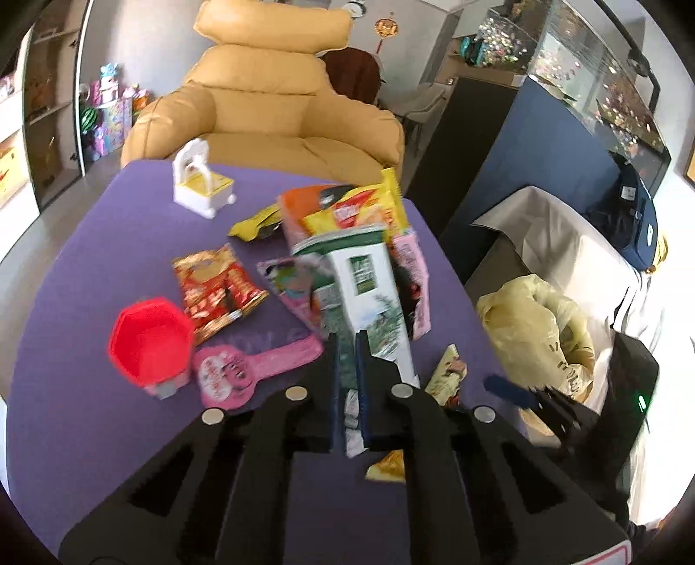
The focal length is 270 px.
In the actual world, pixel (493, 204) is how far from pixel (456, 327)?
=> 20.8 inches
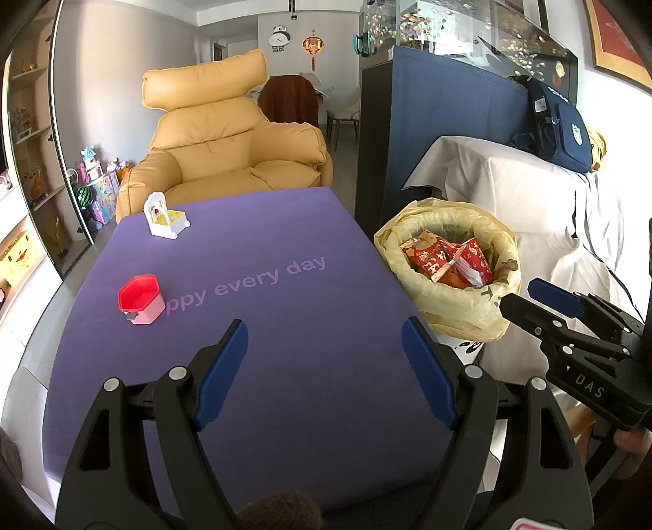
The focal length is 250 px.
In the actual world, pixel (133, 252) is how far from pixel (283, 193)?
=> 14.1 inches
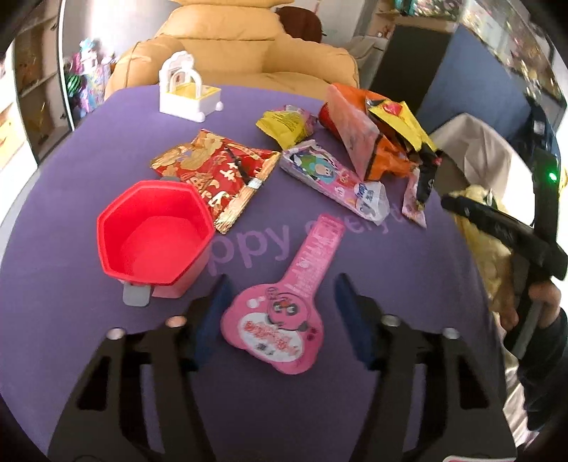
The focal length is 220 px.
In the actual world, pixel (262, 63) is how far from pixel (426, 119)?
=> 25.8 inches
